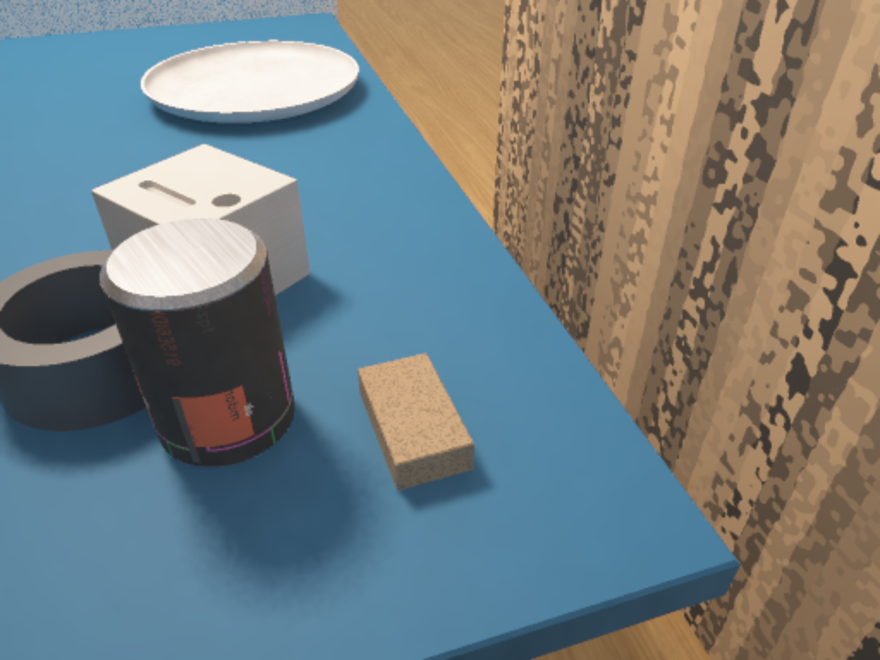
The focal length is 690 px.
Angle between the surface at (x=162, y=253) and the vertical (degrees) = 90
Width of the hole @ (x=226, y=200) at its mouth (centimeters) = 1.8
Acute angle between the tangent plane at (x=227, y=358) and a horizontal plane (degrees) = 90
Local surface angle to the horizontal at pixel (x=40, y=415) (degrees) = 90
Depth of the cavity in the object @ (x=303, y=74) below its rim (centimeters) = 2.2
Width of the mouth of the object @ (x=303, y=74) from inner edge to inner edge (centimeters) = 23.0
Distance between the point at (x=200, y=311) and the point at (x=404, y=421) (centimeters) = 11.8
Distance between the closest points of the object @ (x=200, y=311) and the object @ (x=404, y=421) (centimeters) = 3.7
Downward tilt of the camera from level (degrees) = 39
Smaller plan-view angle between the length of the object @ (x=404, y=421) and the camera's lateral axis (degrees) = 70
